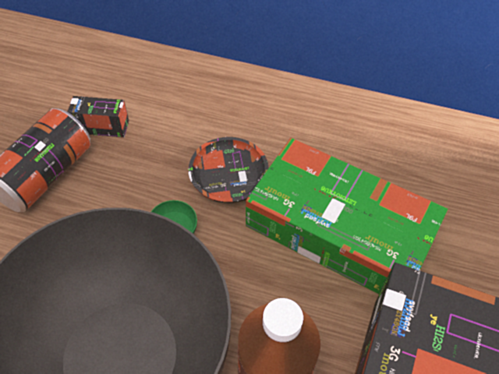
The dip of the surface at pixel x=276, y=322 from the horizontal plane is 0 degrees.
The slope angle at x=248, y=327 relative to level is 58 degrees.
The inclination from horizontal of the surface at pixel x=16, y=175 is 33 degrees.
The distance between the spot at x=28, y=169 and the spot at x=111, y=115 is 13 cm.
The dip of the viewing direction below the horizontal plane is 56 degrees.
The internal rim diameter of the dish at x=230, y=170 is 9 cm.
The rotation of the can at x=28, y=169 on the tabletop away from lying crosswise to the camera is 58 degrees.
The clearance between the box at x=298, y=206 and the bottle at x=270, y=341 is 11 cm.
